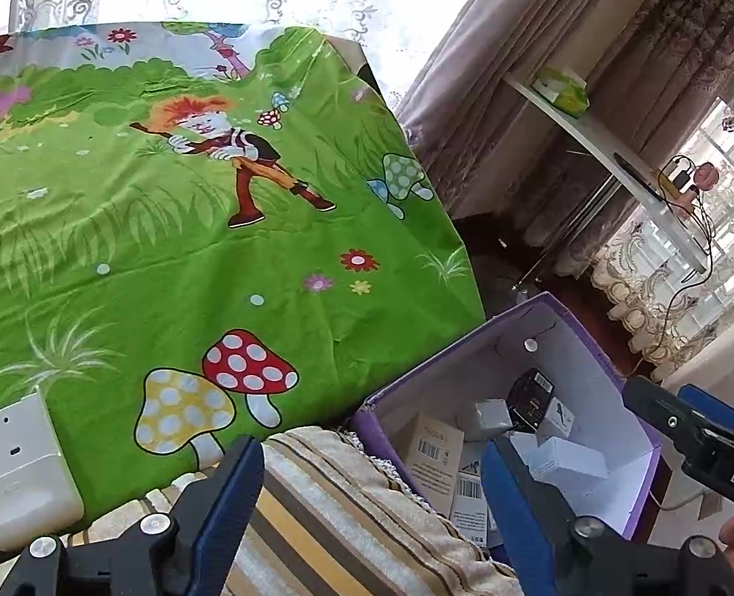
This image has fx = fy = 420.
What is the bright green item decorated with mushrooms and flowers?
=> It is a piece of fabric printed with a cartoon scene.
Checking: how far is the green cartoon cloth near (106, 243) from point (409, 481) (cm)? Digits only.
=> 28.1
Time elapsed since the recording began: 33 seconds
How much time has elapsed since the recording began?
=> The elapsed time since the recording began is 33 seconds.
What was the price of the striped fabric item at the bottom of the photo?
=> The photo cannot show that.
Along the viewing direction, how far away is point (31, 204) (cm)? Digits only.
=> 26.9
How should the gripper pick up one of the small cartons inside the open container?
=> It should reach in from above and grasp the carton gently by opposite sides, so as not to crush it.
What's the z-distance of the green cartoon cloth near (106, 243) from the camera (cm)? Digits only.
=> 27.7
